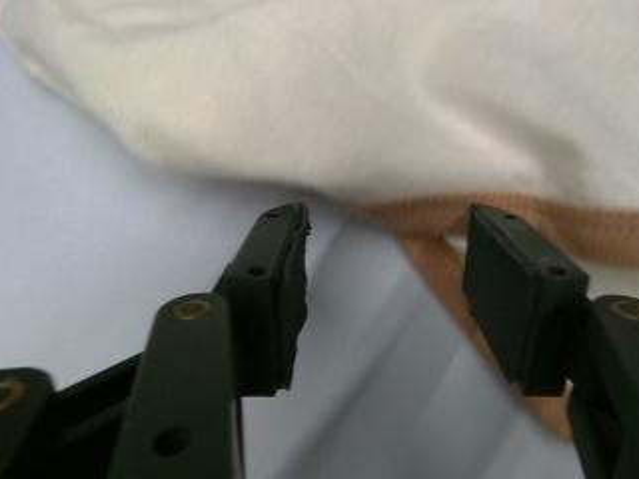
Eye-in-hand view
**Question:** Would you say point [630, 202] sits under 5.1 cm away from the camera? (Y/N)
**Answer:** N.

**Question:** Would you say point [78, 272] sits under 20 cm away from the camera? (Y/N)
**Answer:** Y.

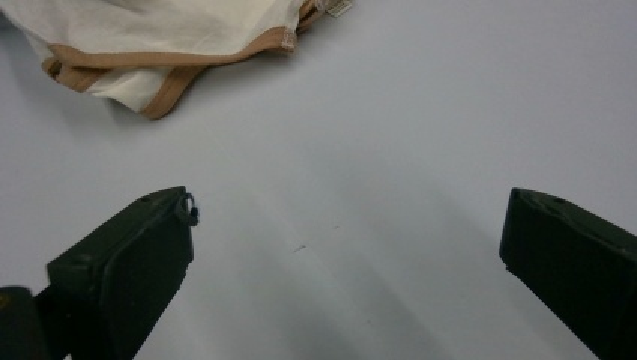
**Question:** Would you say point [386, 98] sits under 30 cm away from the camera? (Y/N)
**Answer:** Y.

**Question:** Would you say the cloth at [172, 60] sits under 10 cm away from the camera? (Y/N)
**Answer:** N.

